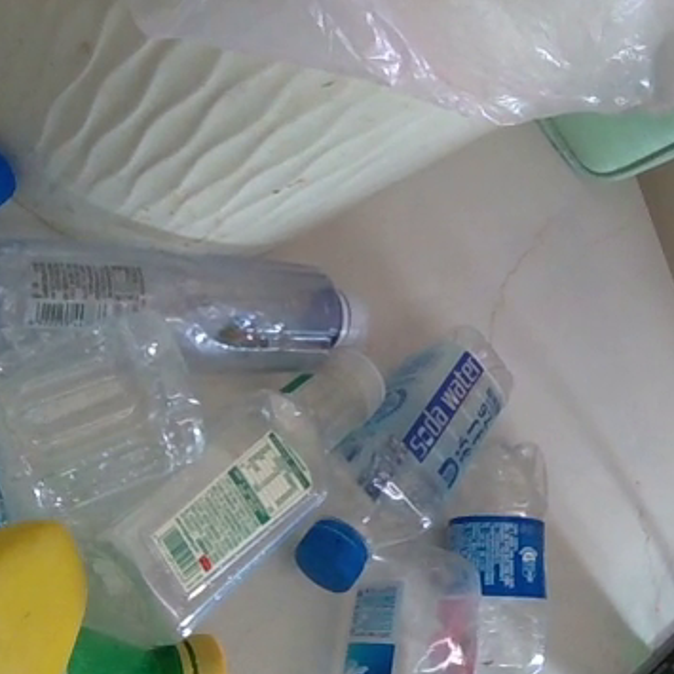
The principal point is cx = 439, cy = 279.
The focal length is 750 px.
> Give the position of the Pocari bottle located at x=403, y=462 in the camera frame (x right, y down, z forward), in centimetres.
(-1.8, 9.0, 37.1)
